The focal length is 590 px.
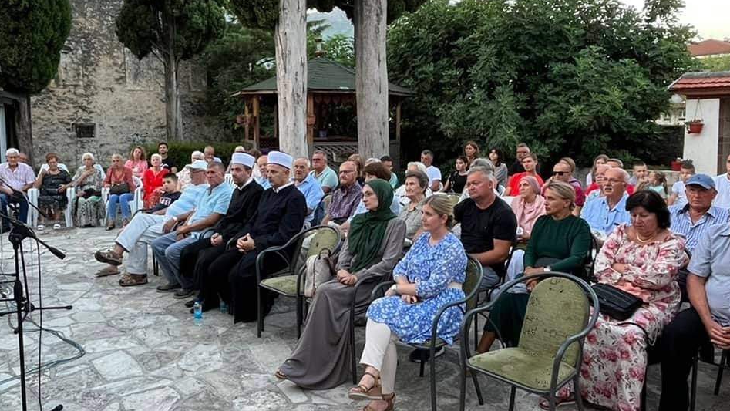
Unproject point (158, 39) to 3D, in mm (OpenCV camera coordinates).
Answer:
(-5938, -4744, 16286)

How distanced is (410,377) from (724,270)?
2.03 meters

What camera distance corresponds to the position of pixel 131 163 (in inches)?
415

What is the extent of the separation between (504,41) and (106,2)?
11913mm

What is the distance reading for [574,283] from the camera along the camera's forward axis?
130 inches

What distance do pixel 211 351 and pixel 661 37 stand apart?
566 inches

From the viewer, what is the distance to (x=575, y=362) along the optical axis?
321 cm

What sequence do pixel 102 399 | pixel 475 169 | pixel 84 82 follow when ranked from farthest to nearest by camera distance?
pixel 84 82, pixel 475 169, pixel 102 399

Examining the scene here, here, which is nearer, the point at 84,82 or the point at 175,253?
the point at 175,253

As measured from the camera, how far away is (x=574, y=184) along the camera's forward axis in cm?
795

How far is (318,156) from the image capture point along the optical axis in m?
8.79

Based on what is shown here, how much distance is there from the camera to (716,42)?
224 ft

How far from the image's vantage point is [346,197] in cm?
660

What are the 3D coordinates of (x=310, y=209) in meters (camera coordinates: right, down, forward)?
(-0.64, 0.03, 6.65)

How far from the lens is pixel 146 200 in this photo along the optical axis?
9.47 meters

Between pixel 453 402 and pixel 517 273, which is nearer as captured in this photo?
pixel 453 402

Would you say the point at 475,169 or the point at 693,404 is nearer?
the point at 693,404

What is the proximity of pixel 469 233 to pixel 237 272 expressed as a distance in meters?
2.05

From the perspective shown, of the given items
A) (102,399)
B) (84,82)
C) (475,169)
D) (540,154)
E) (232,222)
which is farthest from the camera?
(84,82)

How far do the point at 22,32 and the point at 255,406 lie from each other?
12662mm

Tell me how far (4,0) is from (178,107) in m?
5.80

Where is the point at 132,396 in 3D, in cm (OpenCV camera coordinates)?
(-149, 122, 375)

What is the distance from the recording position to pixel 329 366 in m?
4.02
